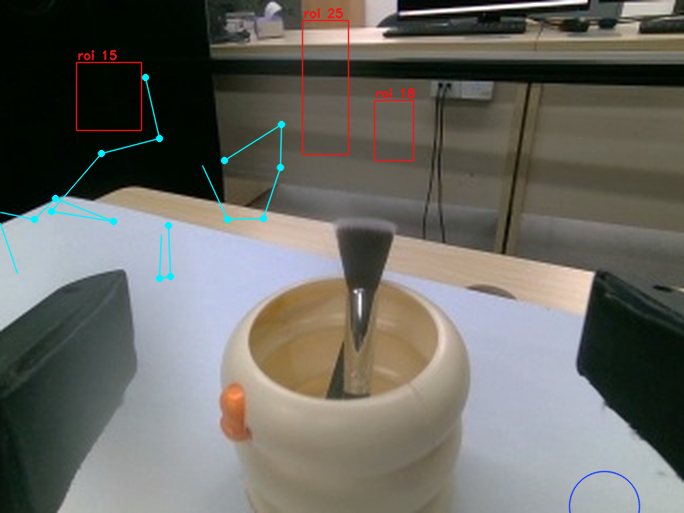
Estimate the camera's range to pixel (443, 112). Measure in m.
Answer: 1.404 m
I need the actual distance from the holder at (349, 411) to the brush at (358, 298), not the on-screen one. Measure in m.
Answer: 0.056 m
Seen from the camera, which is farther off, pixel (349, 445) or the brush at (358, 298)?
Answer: the brush at (358, 298)
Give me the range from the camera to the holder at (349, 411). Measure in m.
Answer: 0.156 m
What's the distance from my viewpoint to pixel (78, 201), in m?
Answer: 0.578 m
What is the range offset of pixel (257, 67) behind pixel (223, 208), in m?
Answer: 0.584 m
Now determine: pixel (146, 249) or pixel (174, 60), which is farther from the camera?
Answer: pixel (174, 60)
